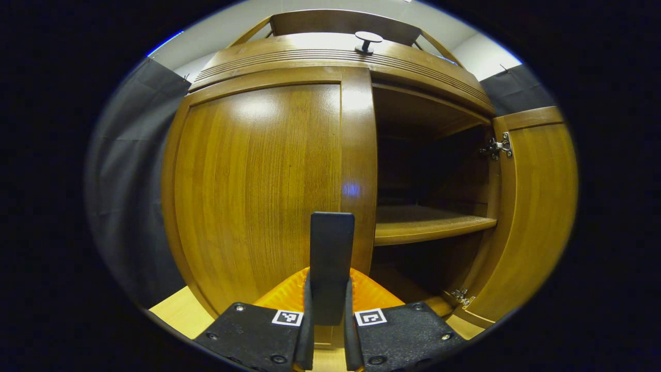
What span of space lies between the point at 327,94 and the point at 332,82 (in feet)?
0.07

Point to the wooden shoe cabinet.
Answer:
[335,57]

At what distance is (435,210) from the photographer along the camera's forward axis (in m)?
0.37

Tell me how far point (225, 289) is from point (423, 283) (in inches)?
21.48

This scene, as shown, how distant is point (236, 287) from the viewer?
0.16 m

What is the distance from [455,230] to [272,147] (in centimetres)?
27.3

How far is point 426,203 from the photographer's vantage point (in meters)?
0.47

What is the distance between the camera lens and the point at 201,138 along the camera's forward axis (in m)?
0.15

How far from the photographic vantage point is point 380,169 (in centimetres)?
53.9

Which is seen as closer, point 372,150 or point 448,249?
point 372,150

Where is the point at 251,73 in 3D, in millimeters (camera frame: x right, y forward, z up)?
(-106, 154, 180)

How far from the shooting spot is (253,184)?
0.528ft

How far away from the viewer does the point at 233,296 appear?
0.16m

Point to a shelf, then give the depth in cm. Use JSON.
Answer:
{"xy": [428, 225], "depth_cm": 22.0}

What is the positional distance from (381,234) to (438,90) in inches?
10.29

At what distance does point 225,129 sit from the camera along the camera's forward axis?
0.15 meters

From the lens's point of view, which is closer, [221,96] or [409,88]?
[221,96]

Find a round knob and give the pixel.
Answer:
[367,41]

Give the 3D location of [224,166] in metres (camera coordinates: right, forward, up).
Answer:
(-0.118, 0.159, 0.030)

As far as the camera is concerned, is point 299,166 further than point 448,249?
No
